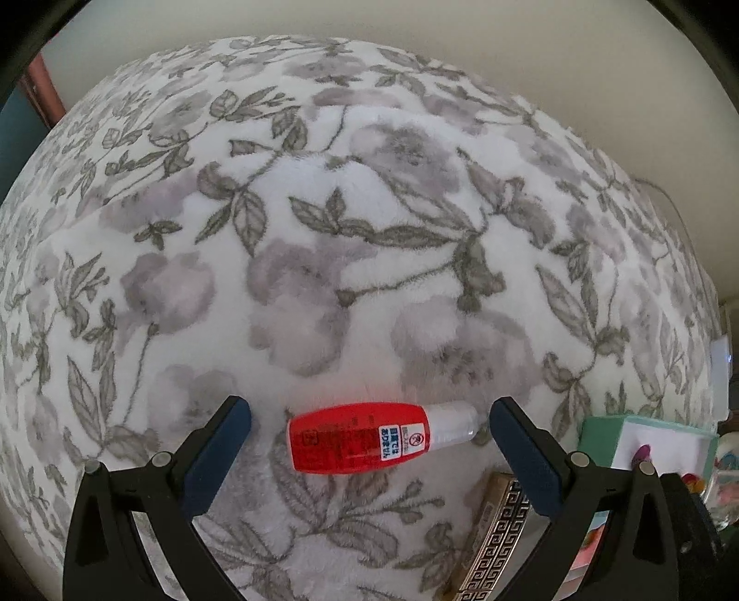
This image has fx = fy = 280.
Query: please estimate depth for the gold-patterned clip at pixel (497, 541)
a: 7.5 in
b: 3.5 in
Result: b
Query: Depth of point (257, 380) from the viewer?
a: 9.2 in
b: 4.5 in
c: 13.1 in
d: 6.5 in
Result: b
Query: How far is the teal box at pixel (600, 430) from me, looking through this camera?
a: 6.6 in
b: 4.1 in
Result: b
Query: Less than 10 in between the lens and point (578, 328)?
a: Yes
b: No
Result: a
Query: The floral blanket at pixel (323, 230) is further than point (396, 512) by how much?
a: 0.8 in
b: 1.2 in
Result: b
